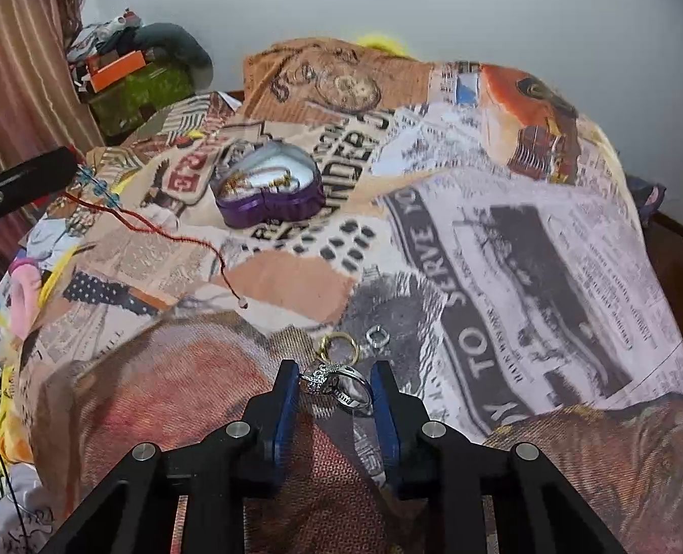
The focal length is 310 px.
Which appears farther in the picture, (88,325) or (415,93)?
(415,93)

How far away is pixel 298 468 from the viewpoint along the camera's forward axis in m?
0.098

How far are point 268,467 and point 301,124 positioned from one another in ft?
1.730

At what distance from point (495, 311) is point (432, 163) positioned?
17.8cm

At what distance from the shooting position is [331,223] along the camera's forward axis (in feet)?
0.686

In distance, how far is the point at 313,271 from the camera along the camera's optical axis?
7.11 inches

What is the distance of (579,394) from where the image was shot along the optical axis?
0.117 m

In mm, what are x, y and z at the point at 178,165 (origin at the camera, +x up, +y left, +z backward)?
(137, 194, -323)

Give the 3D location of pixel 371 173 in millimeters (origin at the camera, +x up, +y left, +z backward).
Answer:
(105, -30, -303)

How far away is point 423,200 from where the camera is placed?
0.718ft

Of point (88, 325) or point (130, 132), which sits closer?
point (88, 325)

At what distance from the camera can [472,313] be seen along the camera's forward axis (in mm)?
158

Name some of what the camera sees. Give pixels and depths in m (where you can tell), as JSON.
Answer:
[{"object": "printed bedspread", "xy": [518, 263], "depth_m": 0.195}, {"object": "sparkly silver ring", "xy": [340, 386]}, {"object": "open purple heart-shaped tin", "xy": [270, 187], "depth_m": 0.269}, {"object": "small silver ring", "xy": [377, 337]}, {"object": "gold ring", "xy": [338, 346]}]

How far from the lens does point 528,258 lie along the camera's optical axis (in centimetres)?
20.0

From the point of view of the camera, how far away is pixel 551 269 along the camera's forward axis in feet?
0.637

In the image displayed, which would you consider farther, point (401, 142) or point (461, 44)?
point (461, 44)

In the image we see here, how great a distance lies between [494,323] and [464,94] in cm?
61.1

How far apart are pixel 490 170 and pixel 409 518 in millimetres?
292
